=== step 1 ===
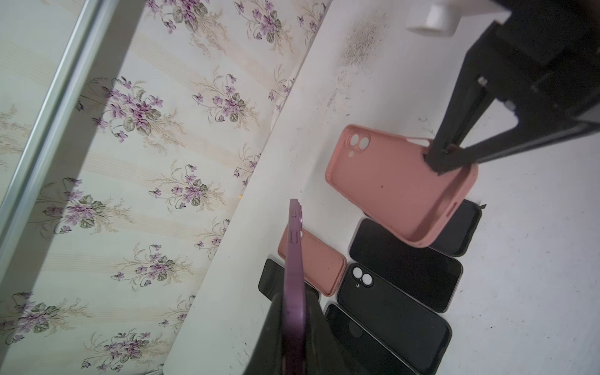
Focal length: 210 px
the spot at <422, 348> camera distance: 279 mm
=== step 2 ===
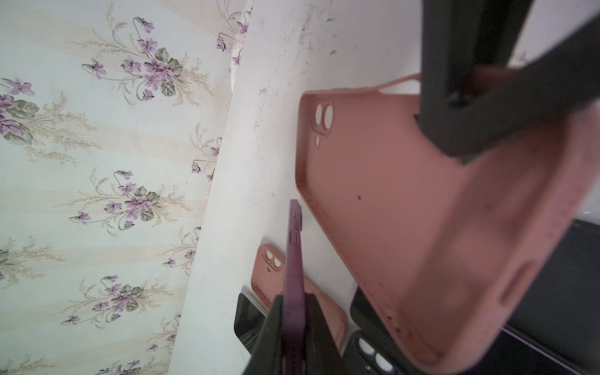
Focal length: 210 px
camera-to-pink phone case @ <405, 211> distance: 80 mm
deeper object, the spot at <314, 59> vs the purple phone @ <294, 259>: the spot at <314, 59>
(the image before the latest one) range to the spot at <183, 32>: 444 mm
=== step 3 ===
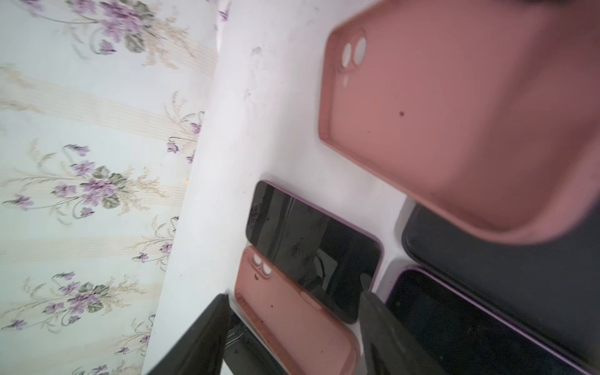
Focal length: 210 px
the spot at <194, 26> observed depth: 327 mm
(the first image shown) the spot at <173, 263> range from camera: 577 mm
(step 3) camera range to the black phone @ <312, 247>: 195 mm
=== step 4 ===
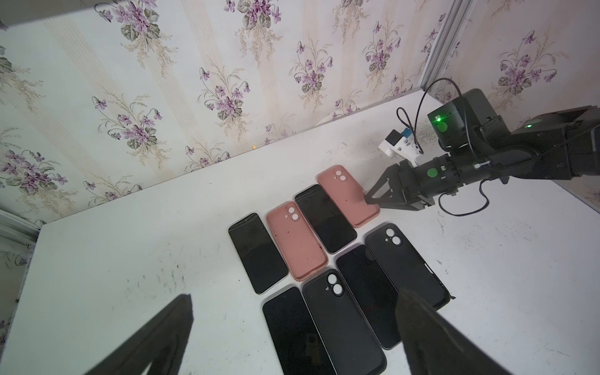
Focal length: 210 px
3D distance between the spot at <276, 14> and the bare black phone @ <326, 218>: 425 mm
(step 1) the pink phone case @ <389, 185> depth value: 197 mm
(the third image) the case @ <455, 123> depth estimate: 74 mm
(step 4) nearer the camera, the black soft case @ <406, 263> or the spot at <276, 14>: the black soft case @ <406, 263>
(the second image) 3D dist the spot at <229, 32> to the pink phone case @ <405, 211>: 459 mm
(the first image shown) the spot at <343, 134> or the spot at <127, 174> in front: the spot at <343, 134>
